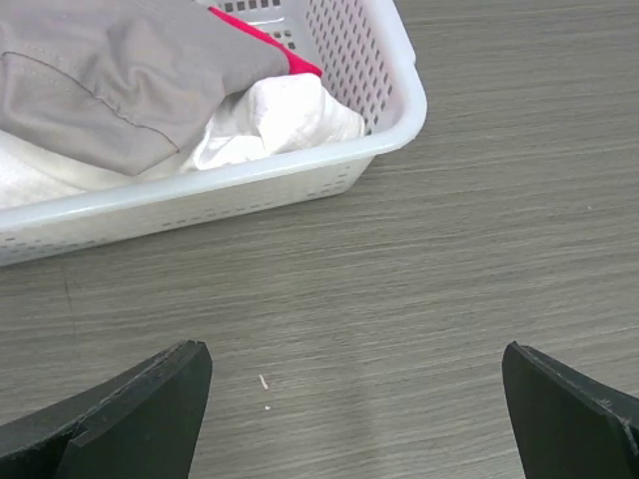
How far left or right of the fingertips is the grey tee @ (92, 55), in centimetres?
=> 13.6 centimeters to the left
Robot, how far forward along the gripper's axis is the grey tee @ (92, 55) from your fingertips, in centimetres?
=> Roughly 17.9 centimeters
